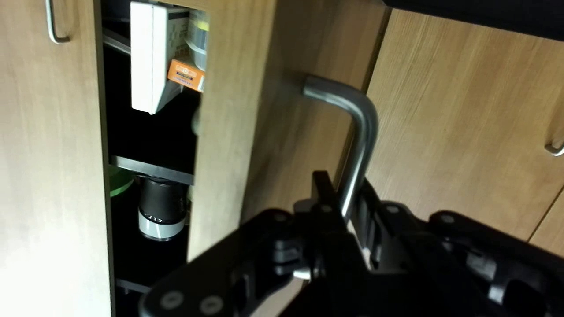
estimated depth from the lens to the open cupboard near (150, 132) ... 704 millimeters
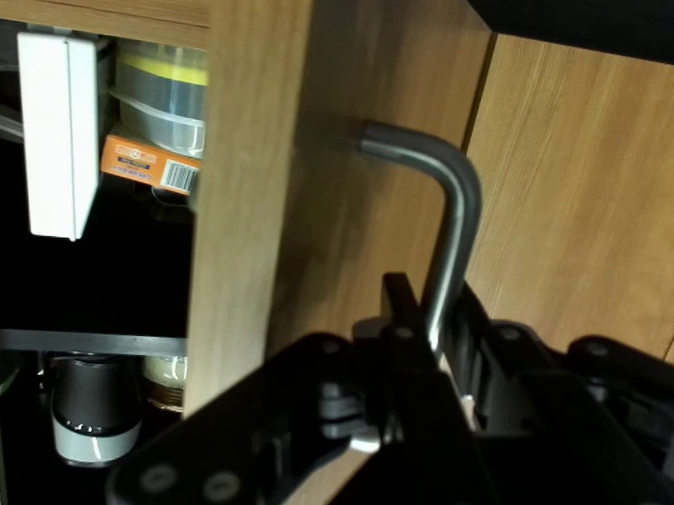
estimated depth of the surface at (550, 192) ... 554 millimeters
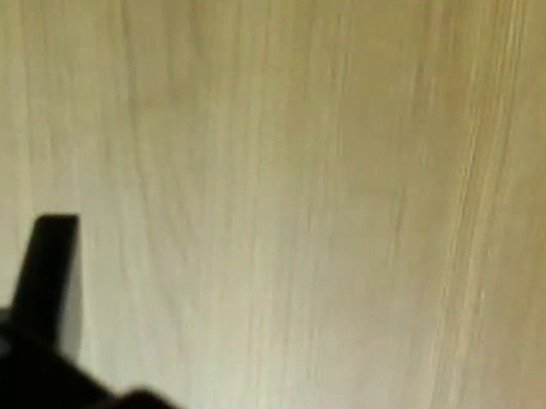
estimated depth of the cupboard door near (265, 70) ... 362 millimeters
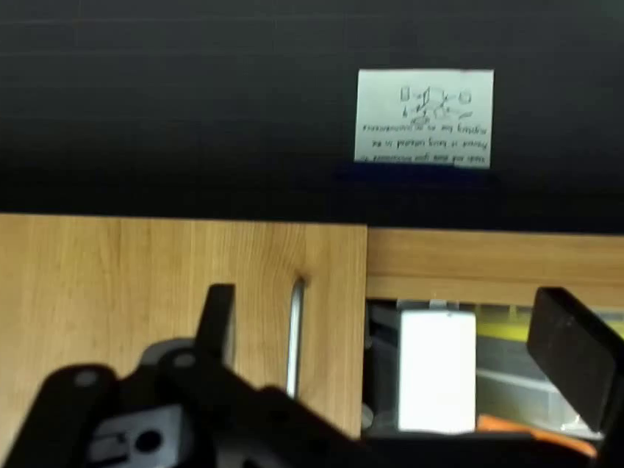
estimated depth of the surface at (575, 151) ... 689 millimeters
